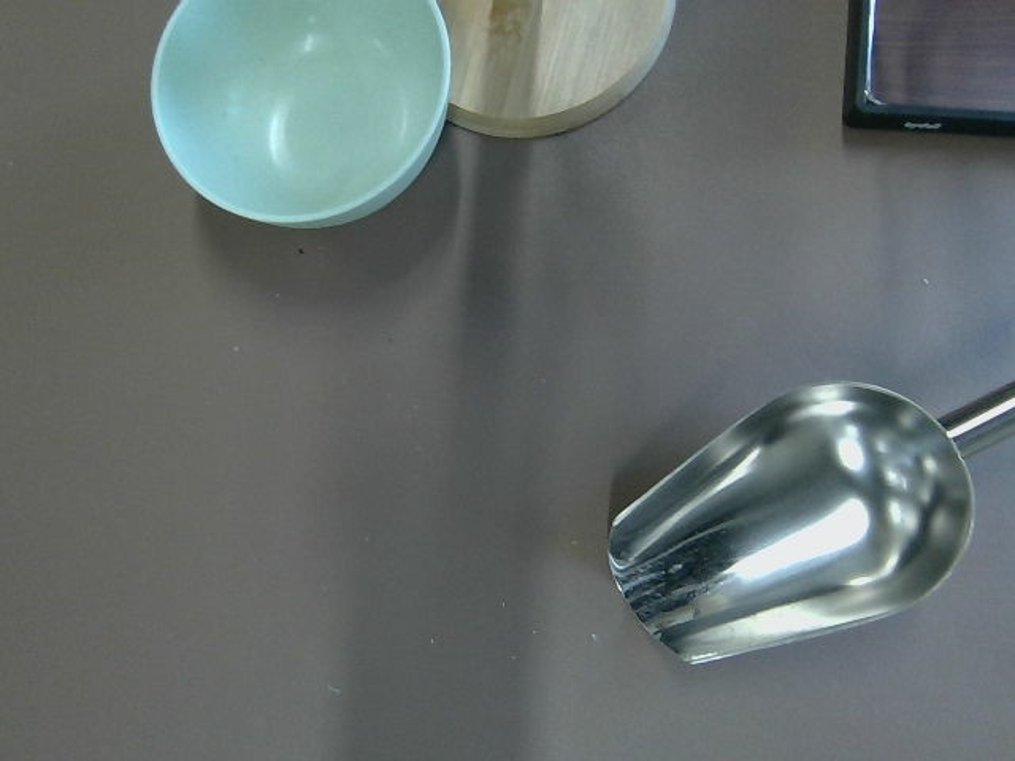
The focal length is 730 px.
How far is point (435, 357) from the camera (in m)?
0.358
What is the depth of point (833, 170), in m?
0.351
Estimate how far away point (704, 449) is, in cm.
31.3
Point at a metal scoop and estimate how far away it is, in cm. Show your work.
Pixel: (822, 514)
Edges: (611, 568), (965, 467)
Size in pixels = √((965 − 611)² + (568 − 467)²) = 368 px
Actual size ≈ 14.9 cm
Depth = focal length × actual size ÷ size in pixels = 730 × 14.9 ÷ 368 = 29.6 cm
